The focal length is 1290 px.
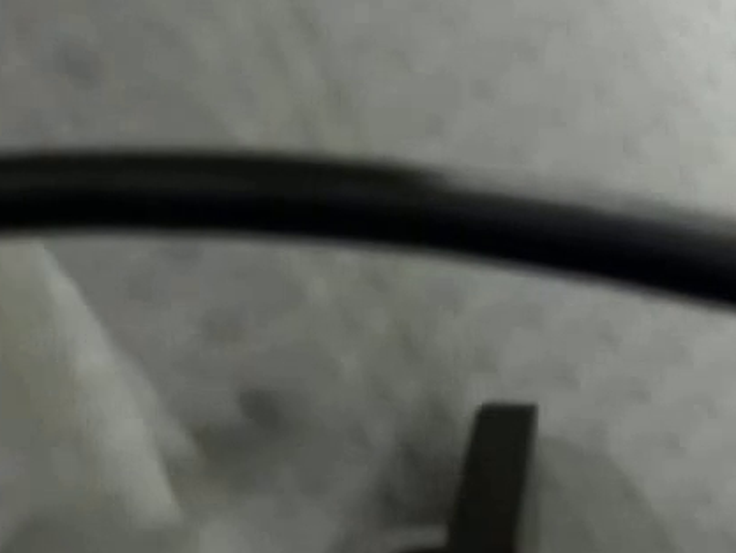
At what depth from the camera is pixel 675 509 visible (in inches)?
6.20

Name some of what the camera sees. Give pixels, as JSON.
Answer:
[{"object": "black cable", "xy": [729, 278]}, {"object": "dotted curtain fabric", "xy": [625, 126]}]

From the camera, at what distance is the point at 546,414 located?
0.156m

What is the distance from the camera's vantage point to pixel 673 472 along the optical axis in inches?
6.20

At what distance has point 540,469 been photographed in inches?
6.08

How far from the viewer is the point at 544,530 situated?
153 mm
